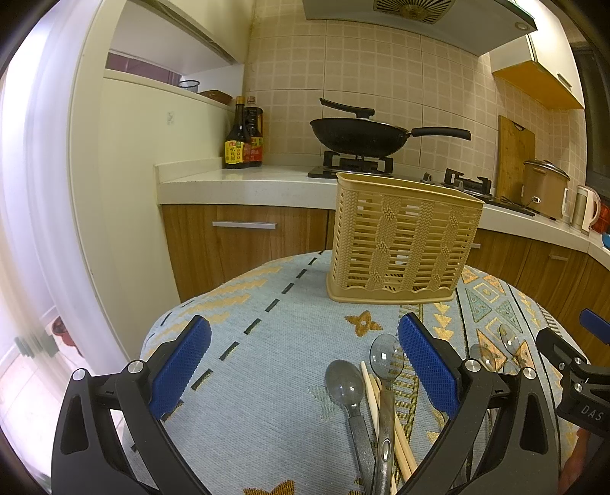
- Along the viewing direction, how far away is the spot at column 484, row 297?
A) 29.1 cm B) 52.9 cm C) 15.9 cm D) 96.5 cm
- A)
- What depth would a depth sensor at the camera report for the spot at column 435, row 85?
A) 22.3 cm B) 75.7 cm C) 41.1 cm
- B)
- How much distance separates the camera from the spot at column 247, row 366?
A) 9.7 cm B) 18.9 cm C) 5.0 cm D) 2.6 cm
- B)
